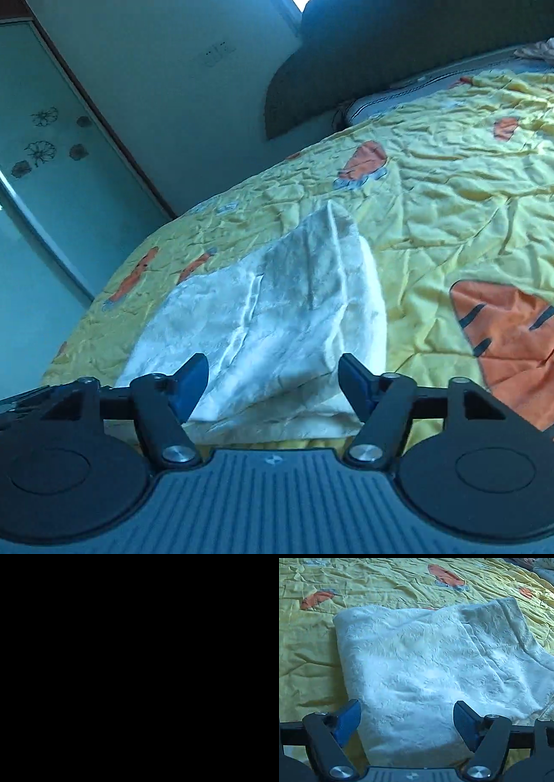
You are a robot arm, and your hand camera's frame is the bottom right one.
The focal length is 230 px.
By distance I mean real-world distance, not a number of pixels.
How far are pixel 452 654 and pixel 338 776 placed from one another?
0.743 ft

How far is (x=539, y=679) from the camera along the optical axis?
249mm

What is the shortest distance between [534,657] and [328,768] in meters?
0.296

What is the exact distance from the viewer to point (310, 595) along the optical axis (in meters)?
0.394

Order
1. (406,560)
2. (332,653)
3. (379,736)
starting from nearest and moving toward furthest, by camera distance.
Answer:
(379,736) < (332,653) < (406,560)

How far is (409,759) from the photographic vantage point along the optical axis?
0.511ft

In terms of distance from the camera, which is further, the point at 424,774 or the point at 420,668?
the point at 420,668

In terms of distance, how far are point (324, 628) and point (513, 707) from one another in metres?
0.269

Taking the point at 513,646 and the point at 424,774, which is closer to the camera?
the point at 424,774

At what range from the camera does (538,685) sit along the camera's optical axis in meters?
0.242

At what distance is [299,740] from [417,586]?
47.0 cm

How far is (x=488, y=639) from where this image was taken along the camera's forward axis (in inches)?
12.21

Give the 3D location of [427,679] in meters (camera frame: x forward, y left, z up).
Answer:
(0.222, -0.010, -0.009)

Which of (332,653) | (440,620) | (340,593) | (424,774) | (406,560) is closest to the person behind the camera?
(424,774)

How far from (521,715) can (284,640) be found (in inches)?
11.68

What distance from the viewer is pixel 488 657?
0.919 ft

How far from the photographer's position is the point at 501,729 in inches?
3.54

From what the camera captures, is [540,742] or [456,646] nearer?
[540,742]

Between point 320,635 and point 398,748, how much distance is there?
21.5 cm

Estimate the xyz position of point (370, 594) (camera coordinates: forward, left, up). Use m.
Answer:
(0.431, 0.088, 0.143)

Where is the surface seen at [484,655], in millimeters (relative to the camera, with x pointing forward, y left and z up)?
(283, -84, 17)

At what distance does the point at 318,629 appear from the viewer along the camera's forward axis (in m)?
0.314

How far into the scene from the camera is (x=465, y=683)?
0.771 ft
